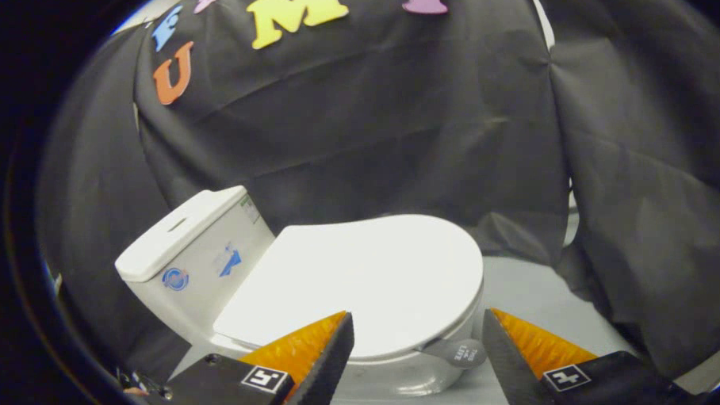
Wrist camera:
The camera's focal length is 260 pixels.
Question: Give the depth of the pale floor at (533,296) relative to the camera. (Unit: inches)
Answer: 27.8 in from the camera.

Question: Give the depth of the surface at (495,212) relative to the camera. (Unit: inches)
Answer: 36.8 in from the camera.

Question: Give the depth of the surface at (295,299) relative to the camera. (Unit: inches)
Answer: 14.9 in from the camera.

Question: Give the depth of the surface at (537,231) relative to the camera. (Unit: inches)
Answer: 33.7 in from the camera.

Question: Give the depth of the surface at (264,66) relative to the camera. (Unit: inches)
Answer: 33.1 in from the camera.

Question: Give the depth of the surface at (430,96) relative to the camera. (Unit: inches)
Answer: 32.5 in from the camera.

